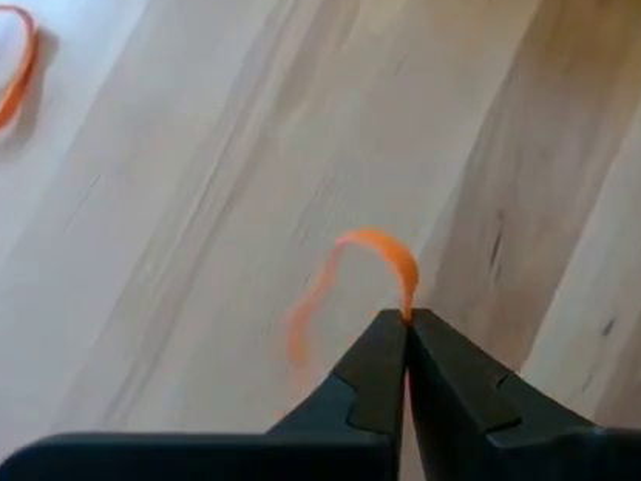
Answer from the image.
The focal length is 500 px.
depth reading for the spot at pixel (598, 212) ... 153 mm
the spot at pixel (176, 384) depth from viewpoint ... 171 mm
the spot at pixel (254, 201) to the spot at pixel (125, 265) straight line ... 50 mm
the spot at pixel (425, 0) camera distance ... 175 mm
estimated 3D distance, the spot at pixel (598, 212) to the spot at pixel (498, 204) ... 32 mm
